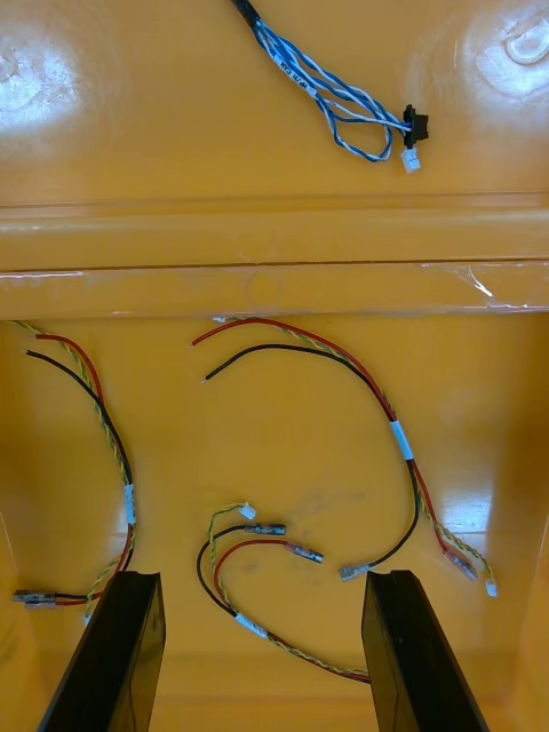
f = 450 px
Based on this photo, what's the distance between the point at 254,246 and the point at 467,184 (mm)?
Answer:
roughly 109 millimeters
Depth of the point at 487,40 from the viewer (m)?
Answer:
roughly 0.169 meters
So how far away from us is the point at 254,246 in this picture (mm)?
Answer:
roughly 136 millimeters
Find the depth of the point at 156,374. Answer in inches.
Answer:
roughly 8.6 inches
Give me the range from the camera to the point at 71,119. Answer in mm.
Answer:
roughly 181 millimeters
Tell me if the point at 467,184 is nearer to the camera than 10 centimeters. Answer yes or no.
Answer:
no
